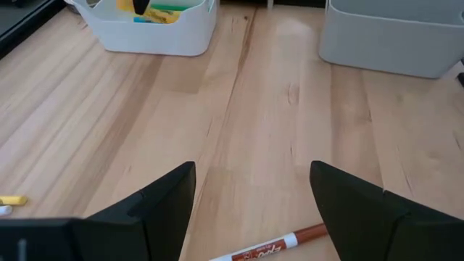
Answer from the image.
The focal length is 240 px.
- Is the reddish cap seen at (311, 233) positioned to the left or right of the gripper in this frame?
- Right.
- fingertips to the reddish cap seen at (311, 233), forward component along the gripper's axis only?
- 2.9 in.
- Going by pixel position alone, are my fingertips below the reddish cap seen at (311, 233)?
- No.
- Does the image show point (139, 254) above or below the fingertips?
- Below.
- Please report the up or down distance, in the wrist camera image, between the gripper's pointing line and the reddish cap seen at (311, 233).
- Down by 4.1 in.
